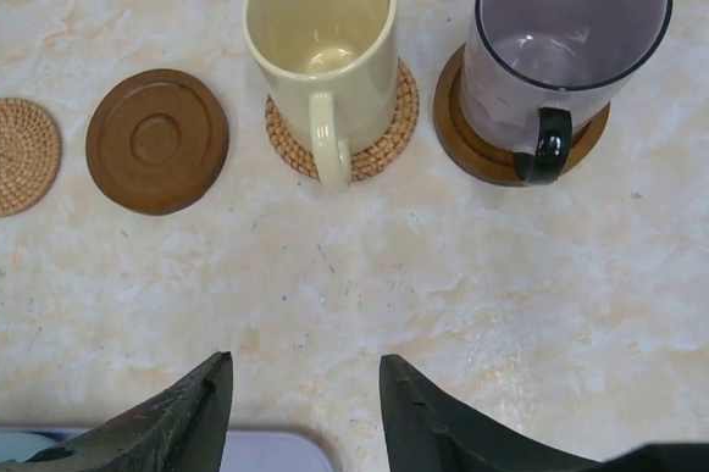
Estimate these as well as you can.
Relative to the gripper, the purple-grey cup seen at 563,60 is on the right.
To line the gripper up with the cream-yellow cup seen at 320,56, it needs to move 0.6 centimeters right.
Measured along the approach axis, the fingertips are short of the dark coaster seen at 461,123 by 20.5 centimeters.
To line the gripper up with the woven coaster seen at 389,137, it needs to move 5.3 centimeters right.
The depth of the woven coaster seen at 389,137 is 32.5 centimeters.
